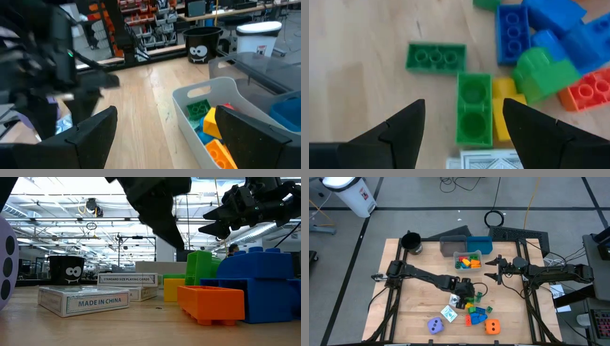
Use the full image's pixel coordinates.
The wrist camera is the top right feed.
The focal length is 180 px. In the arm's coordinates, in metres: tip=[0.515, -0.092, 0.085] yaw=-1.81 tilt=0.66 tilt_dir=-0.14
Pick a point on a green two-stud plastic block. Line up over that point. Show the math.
Green two-stud plastic block: pixel (473, 108)
Where the gripper would land: (462, 111)
Gap right in the picture ≈ 0.011 m
Gap up in the picture ≈ 0.003 m
Picture right, in the arm's axes = (cos(yaw), sin(yaw)) = (cos(-1.81), sin(-1.81)) = (-0.237, -0.972)
Picture up, in the arm's axes = (-sin(yaw), cos(yaw)) = (0.972, -0.237)
Move = gap right × picture right + gap up × picture up = 0.011 × (-0.237, -0.972) + 0.003 × (0.972, -0.237) = (0.000, -0.011) m
Goal = tip + move = (0.515, -0.092) + (0.000, -0.011) = (0.515, -0.103) m
Length of the move = √(0.000² + (-0.011)²) = 0.011 m
Lined up already (within 0.02 m)? 0.011 < 0.02, so yes
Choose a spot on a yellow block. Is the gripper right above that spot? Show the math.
Yellow block: pixel (504, 90)
Where the gripper would land: (462, 111)
Gap right in the picture ≈ 0.040 m
Gap up in the picture ≈ 0.019 m
Picture right, in the arm's axes = (cos(yaw), sin(yaw)) = (cos(-1.81), sin(-1.81)) = (-0.237, -0.972)
Picture up, in the arm's axes = (-sin(yaw), cos(yaw)) = (0.972, -0.237)
Move = gap right × picture right + gap up × picture up = 0.040 × (-0.237, -0.972) + 0.019 × (0.972, -0.237) = (0.009, -0.043) m
Goal = tip + move = (0.515, -0.092) + (0.009, -0.043) = (0.524, -0.135) m
Length of the move = √(0.009² + (-0.043)²) = 0.044 m
Lined up (within 0.02 m)? 0.044 ≥ 0.02, so no
